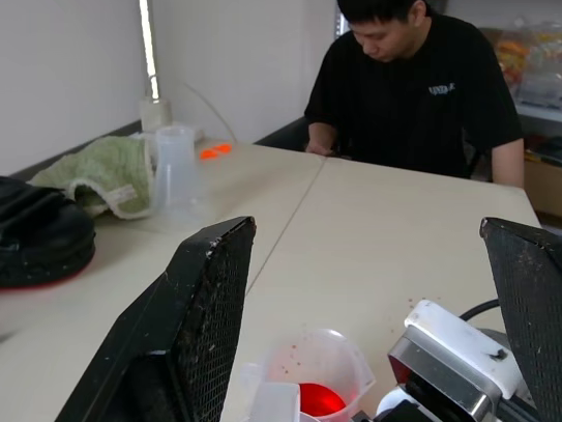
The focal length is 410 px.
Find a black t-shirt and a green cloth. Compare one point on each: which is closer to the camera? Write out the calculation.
Black t-shirt: at (383, 100), depth ≈ 103.5 cm
Green cloth: at (109, 175), depth ≈ 56.1 cm
Comparison: 56.1 < 103.5
Closer: green cloth
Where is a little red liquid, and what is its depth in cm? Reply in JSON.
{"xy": [321, 402], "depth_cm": 29.6}
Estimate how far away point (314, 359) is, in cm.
31.8
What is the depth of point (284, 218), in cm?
61.2
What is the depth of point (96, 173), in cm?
55.8
